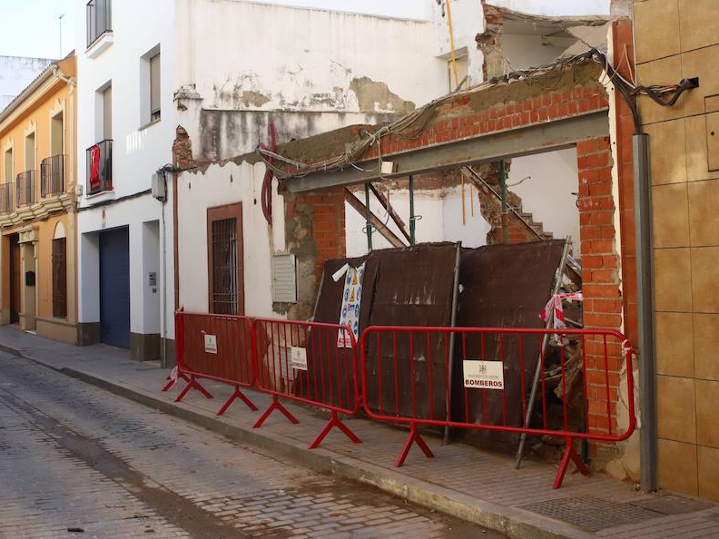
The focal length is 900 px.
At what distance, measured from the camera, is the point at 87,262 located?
65.4 feet

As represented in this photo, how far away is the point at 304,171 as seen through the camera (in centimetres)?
1079

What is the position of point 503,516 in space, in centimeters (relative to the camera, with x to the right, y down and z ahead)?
(88, 152, 577)

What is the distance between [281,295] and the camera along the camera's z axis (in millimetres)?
11448

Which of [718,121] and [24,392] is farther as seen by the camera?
[24,392]

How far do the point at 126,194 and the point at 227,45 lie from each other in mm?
4066

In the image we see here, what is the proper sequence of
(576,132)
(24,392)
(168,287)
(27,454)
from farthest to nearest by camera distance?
(168,287), (24,392), (27,454), (576,132)

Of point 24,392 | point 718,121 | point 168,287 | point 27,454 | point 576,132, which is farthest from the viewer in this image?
point 168,287

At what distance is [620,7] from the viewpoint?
1807 centimetres

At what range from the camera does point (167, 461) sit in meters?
8.07

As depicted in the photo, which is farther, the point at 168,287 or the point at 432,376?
the point at 168,287

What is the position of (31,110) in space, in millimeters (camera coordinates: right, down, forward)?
(-9002, -4363, 23947)

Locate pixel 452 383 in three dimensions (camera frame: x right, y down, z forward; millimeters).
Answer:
(793, 978, 7973)

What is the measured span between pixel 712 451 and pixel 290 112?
1055 cm

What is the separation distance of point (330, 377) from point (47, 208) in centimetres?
1610

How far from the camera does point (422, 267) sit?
348 inches

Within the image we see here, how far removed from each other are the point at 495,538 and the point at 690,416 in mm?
1480

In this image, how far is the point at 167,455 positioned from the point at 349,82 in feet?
30.0

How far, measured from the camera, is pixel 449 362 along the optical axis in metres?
7.61

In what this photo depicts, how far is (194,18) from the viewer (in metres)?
14.5

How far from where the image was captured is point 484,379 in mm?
6794

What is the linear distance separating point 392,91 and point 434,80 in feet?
3.32

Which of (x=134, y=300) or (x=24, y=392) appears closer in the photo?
(x=24, y=392)
